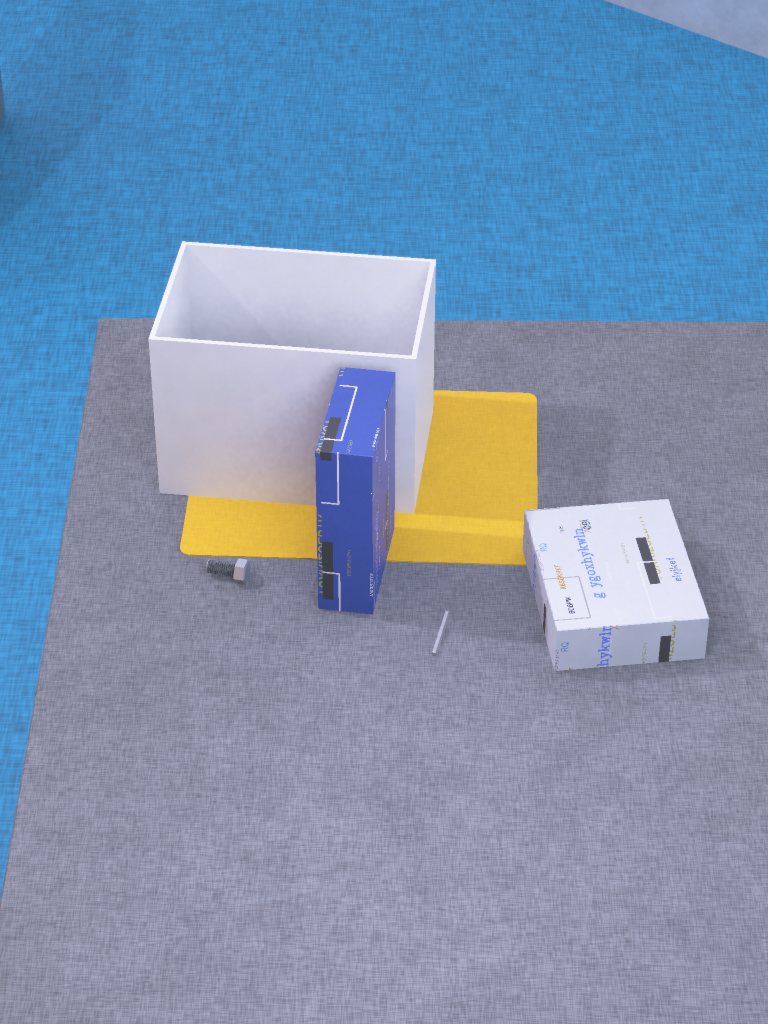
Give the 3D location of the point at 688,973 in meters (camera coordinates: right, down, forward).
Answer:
(0.288, 0.436, 2.334)

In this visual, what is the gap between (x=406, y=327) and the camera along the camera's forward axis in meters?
2.94

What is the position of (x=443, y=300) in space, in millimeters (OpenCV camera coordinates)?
(115, -409, 4778)

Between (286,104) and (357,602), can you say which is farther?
(286,104)

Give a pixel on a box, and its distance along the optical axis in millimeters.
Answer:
(355, 489), 2617 millimeters

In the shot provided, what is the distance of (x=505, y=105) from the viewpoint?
5357 millimetres

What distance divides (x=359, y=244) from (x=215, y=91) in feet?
2.26

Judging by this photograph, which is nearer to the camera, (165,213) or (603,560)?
(603,560)

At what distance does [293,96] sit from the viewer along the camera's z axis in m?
5.39

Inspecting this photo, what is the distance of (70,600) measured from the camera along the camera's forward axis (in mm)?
2746

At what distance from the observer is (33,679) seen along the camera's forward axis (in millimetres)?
3947

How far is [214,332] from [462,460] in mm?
337

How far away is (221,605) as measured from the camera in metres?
2.74

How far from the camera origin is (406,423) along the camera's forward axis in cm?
278.1

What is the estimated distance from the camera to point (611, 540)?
2.73 m

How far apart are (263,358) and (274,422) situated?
0.292 ft

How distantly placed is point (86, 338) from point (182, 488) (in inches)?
72.81

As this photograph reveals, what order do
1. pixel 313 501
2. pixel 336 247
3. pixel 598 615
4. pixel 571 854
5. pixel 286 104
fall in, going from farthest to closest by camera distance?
pixel 286 104
pixel 336 247
pixel 313 501
pixel 598 615
pixel 571 854
